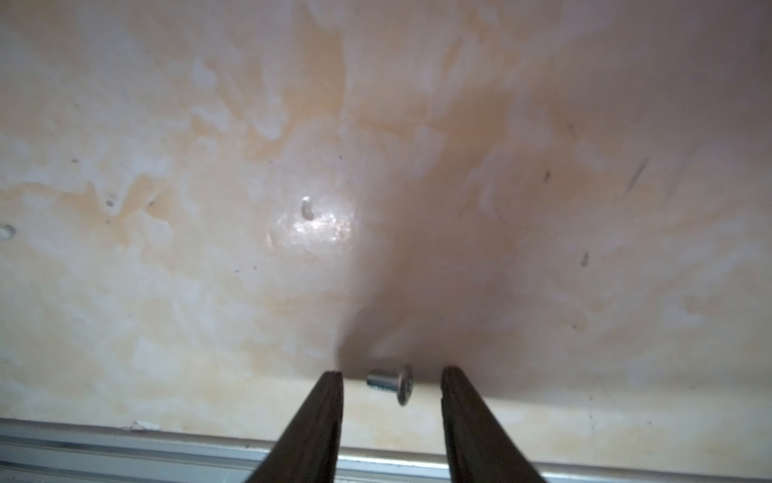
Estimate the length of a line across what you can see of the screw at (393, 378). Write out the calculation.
Real size ≈ 1.4 cm
Opposite edges: (378, 369), (411, 389)
Size in the image = √((411 - 378)² + (389 - 369)²) = 39 px
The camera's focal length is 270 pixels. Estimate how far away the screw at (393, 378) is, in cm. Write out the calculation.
Distance from the camera = focal length × real size / size in the image = 270 × 1.4 / 39 = 9.7 cm
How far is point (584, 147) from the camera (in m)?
0.061
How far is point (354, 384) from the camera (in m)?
0.103
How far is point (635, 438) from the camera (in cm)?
9.7
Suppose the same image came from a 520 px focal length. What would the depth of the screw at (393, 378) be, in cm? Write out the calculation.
Distance from the camera = focal length × real size / size in the image = 520 × 1.4 / 39 = 18.7 cm
